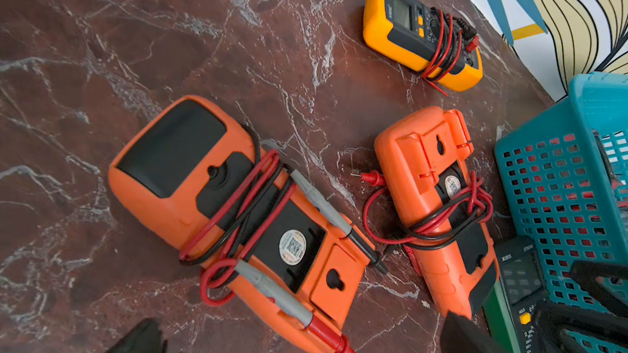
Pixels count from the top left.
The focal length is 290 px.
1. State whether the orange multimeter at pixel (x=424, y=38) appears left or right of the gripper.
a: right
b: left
a
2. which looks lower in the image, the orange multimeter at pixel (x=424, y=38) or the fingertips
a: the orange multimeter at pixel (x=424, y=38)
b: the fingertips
b
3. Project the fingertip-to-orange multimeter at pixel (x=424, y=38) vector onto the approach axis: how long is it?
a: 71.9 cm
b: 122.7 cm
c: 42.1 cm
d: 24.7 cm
d
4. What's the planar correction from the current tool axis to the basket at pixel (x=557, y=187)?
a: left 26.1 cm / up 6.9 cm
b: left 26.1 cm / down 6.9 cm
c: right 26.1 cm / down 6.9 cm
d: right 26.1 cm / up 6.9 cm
c
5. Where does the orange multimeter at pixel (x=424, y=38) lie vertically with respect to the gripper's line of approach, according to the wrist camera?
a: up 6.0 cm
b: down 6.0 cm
a
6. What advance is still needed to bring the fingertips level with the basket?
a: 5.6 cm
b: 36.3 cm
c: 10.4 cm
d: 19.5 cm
d
